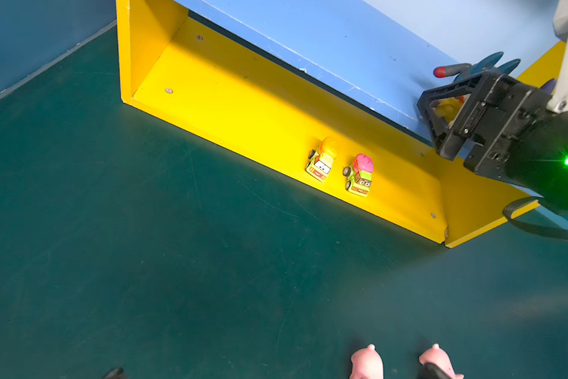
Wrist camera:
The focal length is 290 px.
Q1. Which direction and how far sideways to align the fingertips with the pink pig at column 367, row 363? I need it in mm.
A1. 94 millimeters to the right

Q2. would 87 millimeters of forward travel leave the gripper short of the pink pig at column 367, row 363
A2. Yes

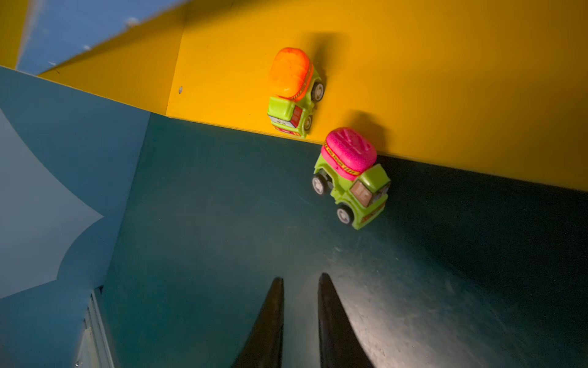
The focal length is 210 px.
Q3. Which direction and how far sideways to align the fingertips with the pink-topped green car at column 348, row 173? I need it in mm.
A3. 28 millimeters to the right

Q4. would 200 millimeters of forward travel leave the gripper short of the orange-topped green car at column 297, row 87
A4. No

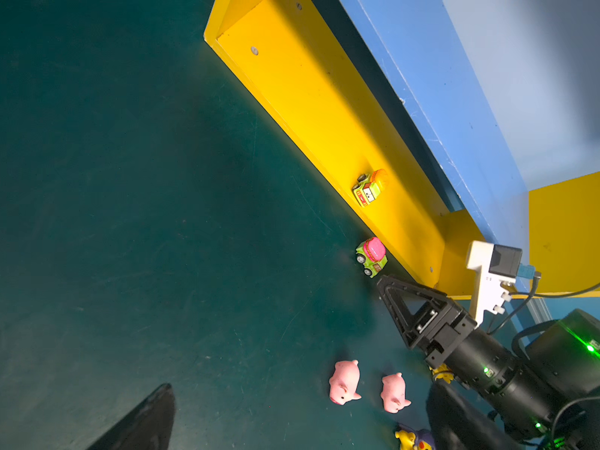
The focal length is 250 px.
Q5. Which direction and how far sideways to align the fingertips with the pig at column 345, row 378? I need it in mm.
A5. 50 millimeters to the right

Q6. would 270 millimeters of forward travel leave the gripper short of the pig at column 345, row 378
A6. No

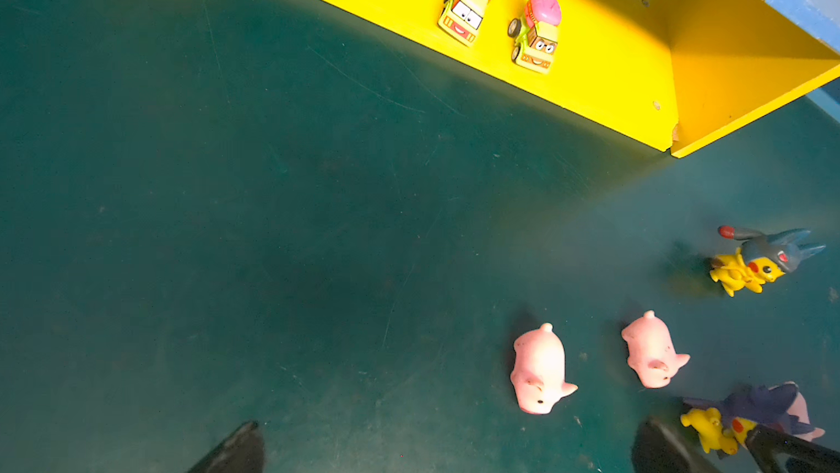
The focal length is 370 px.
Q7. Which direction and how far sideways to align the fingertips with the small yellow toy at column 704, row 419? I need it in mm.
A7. 180 millimeters to the right

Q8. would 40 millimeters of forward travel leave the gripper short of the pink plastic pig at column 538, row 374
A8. Yes

